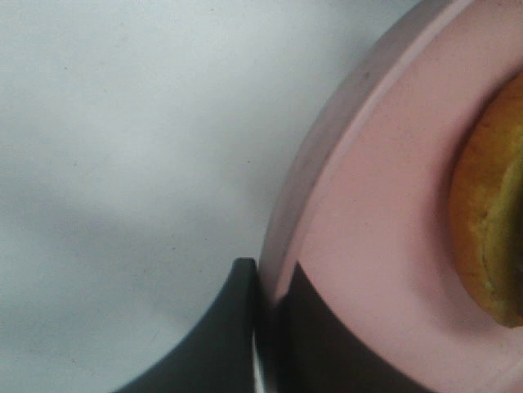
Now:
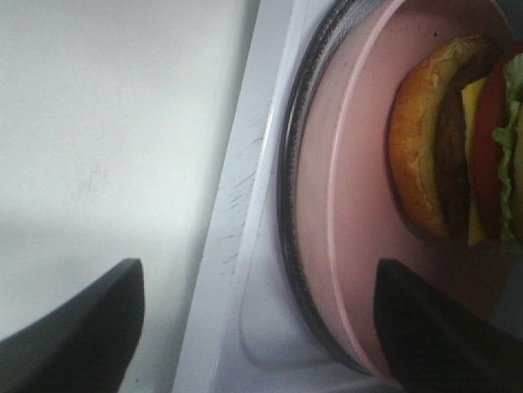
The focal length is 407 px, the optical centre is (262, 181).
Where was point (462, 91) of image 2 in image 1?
out of view
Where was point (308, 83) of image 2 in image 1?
out of view
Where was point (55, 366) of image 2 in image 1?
on the gripper
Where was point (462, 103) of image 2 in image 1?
out of view
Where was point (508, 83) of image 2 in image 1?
out of view
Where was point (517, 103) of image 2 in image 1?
out of view
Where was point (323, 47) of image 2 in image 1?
out of view
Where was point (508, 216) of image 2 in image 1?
out of view
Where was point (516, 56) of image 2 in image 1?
out of view
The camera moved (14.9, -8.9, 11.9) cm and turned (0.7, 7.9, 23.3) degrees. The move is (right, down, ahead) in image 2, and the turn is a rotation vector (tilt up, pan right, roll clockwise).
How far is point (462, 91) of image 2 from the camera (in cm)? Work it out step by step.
In image 1: out of view, so can't triangulate
Depth: about 18.4 cm
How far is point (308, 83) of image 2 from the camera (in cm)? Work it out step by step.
In image 1: out of view, so can't triangulate
Depth: about 17.7 cm
